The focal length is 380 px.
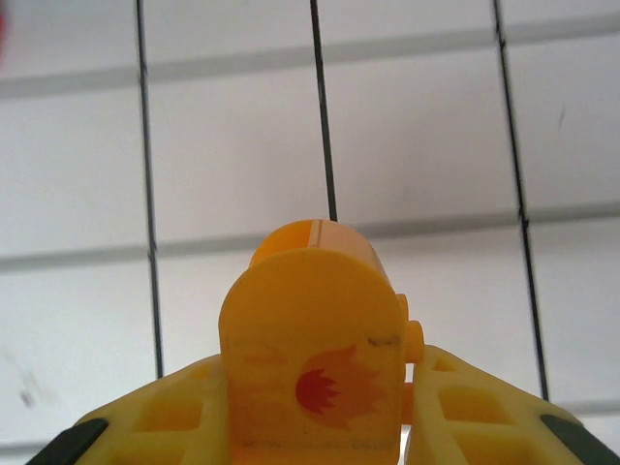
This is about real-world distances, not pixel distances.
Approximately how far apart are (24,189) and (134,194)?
64 mm

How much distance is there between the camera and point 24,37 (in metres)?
0.22

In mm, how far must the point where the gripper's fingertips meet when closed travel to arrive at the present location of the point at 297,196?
127

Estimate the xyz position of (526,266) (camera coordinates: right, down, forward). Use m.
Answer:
(0.114, 0.016, 0.199)

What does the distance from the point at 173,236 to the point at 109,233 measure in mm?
36

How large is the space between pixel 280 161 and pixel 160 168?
2.63 inches

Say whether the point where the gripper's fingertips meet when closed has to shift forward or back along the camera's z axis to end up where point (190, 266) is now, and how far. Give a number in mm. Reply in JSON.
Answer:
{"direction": "forward", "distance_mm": 114}

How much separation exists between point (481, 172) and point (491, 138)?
2.0 cm

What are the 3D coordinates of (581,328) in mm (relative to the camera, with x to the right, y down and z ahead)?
(141, 48, 196)

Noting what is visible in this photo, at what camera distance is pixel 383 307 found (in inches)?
2.82

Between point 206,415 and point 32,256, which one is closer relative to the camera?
point 206,415

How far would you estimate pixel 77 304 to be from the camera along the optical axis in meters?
0.21

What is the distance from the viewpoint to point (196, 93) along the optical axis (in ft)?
0.70

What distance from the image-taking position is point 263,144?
209mm

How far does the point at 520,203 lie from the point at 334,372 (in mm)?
173

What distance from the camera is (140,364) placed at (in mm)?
204

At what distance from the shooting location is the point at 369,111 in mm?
208

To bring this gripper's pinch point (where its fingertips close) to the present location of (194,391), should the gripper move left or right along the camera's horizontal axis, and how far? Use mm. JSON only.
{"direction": "left", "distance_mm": 24}

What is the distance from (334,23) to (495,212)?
0.445 ft

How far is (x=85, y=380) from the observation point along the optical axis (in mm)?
205

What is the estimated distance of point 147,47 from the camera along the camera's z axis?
0.21 m

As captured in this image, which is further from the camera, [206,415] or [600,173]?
[600,173]

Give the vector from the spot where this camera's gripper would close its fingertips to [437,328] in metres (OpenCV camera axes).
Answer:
(0.065, 0.014, 0.106)

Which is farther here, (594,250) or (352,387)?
(594,250)

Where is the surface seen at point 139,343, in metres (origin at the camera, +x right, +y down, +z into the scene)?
(-0.091, 0.058, 0.205)
